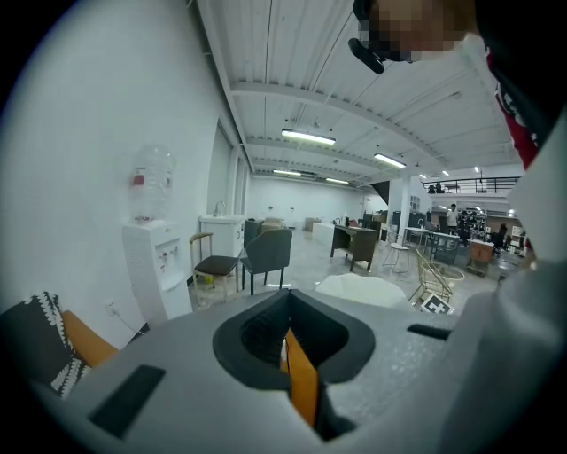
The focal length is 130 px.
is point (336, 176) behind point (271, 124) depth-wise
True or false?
True
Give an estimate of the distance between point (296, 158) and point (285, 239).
Approximately 3.90m
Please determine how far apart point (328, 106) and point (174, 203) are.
Approximately 2.40m
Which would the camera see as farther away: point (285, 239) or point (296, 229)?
Point (296, 229)
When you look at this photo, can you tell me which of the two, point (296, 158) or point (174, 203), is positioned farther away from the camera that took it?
Point (296, 158)
